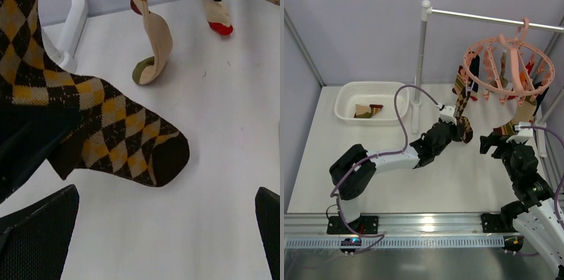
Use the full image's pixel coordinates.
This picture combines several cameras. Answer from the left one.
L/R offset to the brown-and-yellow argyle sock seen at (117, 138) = 1.9 in left.
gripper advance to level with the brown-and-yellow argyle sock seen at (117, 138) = 4.2 in.
